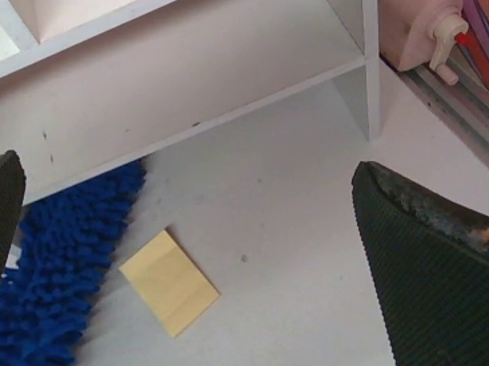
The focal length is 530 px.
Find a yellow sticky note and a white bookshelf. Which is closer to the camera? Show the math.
Yellow sticky note: at (165, 278), depth ≈ 44.7 cm
White bookshelf: at (80, 28), depth ≈ 28.4 cm
Depths: 28.4 < 44.7
Closer: white bookshelf
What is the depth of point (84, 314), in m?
0.442
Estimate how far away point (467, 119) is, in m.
0.473
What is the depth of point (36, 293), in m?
0.438
